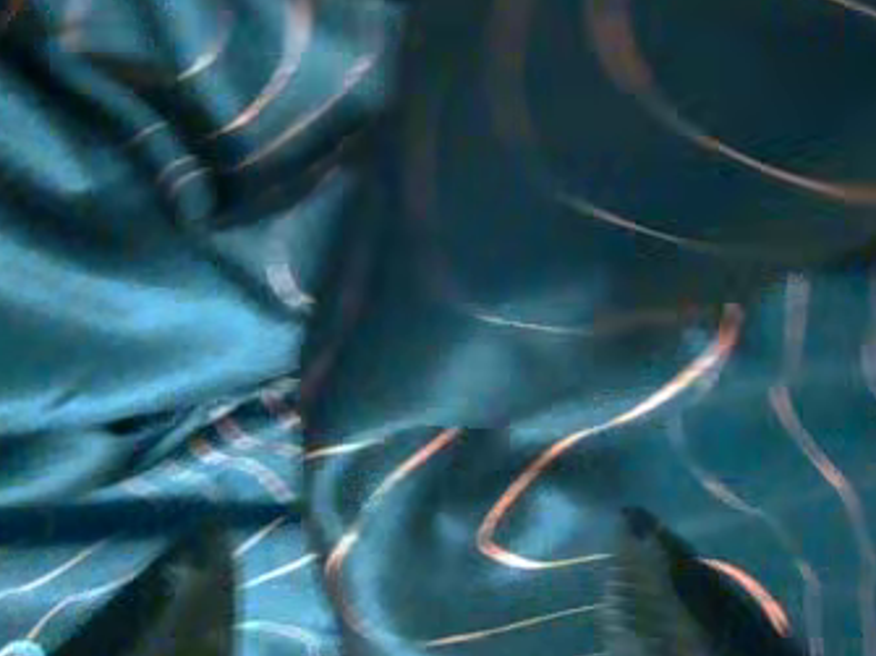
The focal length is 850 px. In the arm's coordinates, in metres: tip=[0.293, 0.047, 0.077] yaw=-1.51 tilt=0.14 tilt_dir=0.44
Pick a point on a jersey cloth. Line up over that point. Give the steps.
Jersey cloth: at (113, 194)
Going straight down, the gripper lands at: (442, 309)
Offset right in the image ≈ -0.067 m
Offset up in the image ≈ 0.024 m
Image right, in the arm's axes = (cos(yaw), sin(yaw)) = (cos(-1.51), sin(-1.51)) = (0.061, -0.998)
Image up, in the arm's axes = (-sin(yaw), cos(yaw)) = (0.998, 0.061)
Move = offset right × image right + offset up × image up = -0.067 × (0.061, -0.998) + 0.024 × (0.998, 0.061) = (0.020, 0.068) m
Goal = tip + move = (0.293, 0.047) + (0.020, 0.068) = (0.313, 0.115) m
Length of the move = √(0.020² + 0.068²) = 0.071 m
Lined up to begin with (within 0.02 m)? 0.071 ≥ 0.02, so no
